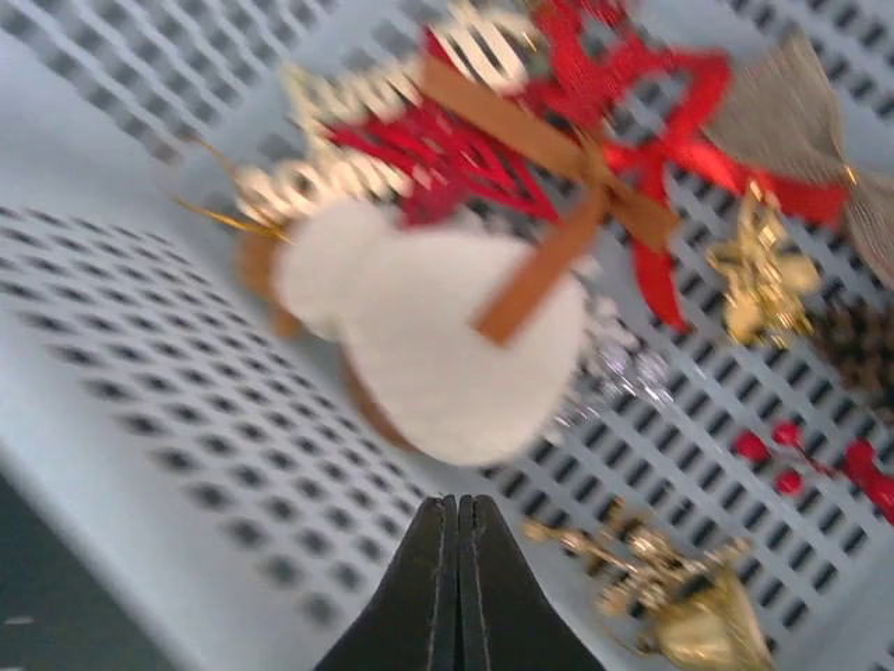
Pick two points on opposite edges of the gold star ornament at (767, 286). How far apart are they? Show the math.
Physical size ≈ 5.6 cm
Endpoints: (744, 197), (784, 347)
Size in pixels = √((784 − 744)² + (347 − 197)²) = 155 px
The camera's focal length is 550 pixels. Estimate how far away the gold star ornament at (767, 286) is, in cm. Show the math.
Distance from the camera = focal length × physical size ÷ size in pixels = 550 × 5.6 ÷ 155 = 19.9 cm
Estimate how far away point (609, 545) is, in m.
0.187
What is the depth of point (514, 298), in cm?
18.9
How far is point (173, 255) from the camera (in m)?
0.196
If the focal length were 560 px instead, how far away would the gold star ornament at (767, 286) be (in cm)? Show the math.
Distance from the camera = focal length × physical size ÷ size in pixels = 560 × 5.6 ÷ 155 = 20.2 cm
